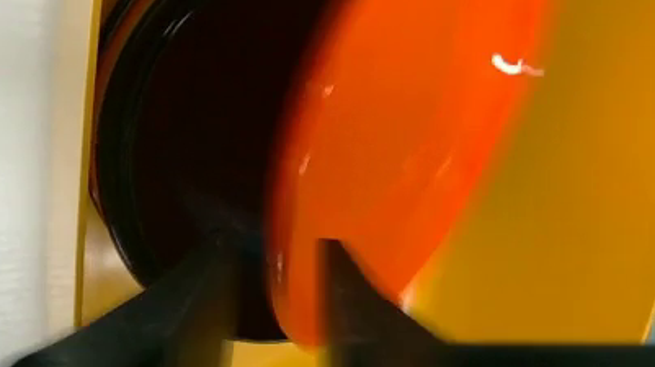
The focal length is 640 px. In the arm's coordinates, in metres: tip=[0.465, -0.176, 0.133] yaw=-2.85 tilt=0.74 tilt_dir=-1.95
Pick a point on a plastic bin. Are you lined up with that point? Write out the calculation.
Plastic bin: at (557, 255)
Where the gripper would land, going straight down: (175, 167)
Gap right in the picture ≈ 0.154 m
Gap up in the picture ≈ -0.054 m
Picture right, in the arm's axes = (cos(yaw), sin(yaw)) = (cos(-2.85), sin(-2.85)) = (-0.958, -0.287)
Picture up, in the arm's axes = (-sin(yaw), cos(yaw)) = (0.287, -0.958)
Move = gap right × picture right + gap up × picture up = 0.154 × (-0.958, -0.287) + (-0.054) × (0.287, -0.958) = (-0.163, 0.008) m
Goal = tip + move = (0.465, -0.176) + (-0.163, 0.008) = (0.302, -0.168) m
Distance to move = √((-0.163)² + 0.008²) = 0.163 m
Lined up (within 0.02 m)? 0.163 ≥ 0.02, so no
